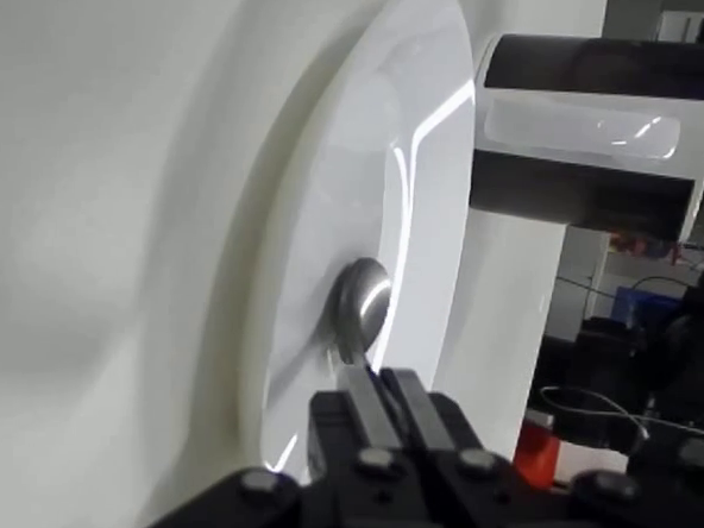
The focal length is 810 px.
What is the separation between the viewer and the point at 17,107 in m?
0.111

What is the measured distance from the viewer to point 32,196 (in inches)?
4.62

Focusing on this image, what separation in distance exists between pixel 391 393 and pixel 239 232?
0.176ft

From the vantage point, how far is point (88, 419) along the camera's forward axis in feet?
0.465

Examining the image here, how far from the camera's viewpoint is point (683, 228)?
0.386 meters

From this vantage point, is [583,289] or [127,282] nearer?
[127,282]

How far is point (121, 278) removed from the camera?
14.4 centimetres

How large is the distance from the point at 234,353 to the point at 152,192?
0.060 meters

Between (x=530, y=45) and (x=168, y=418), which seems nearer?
(x=168, y=418)

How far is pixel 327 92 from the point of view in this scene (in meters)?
0.199

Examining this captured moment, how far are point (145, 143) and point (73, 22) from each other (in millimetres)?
29

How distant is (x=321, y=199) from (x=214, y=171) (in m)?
0.054

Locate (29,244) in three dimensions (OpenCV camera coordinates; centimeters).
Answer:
(-4.9, -0.3, 11.8)

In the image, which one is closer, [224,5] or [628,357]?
[224,5]

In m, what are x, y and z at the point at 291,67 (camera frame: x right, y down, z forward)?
(-0.015, -0.047, 0.197)

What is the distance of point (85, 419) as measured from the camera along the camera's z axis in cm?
14.1

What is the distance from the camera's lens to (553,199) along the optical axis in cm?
39.8
